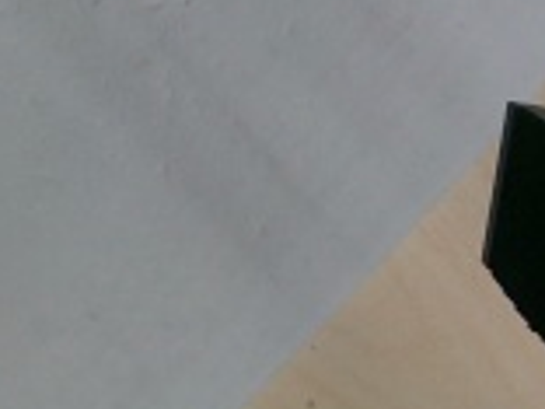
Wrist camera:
What's the z-distance of the point at (106, 15) from the camera?
1. 70 centimeters
2. 25 centimeters
3. 50 centimeters
4. 36 centimeters
Answer: 2
Depth of the point at (522, 249) from the viewer?
1. 11 centimeters
2. 22 centimeters
Answer: 1
Looking at this photo, is the point at (47, 33) or the point at (466, 368) farther from where the picture was taken?
1. the point at (47, 33)
2. the point at (466, 368)
Answer: 2
Checking: how far is the point at (249, 68) from my camera right now?
1. 59 centimeters
2. 6 centimeters
3. 13 centimeters
4. 27 centimeters
Answer: 4
Compute the depth of the point at (78, 256) in camera coordinates.
1. 125 centimeters
2. 58 centimeters
3. 12 centimeters
4. 27 centimeters
Answer: 4
Find the depth of the point at (19, 190).
1. 12 centimeters
2. 26 centimeters
Answer: 2
